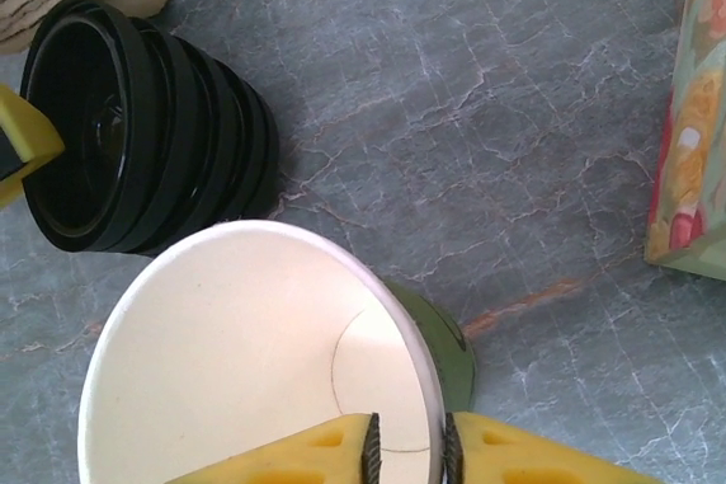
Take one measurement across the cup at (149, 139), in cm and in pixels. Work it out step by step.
Actual size ≈ 8.8 cm
Opposite edges: (149, 22), (149, 254)
Size in the image = 254 - 22 = 232 px
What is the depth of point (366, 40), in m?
0.230
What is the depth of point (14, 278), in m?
0.274
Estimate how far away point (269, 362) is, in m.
0.160
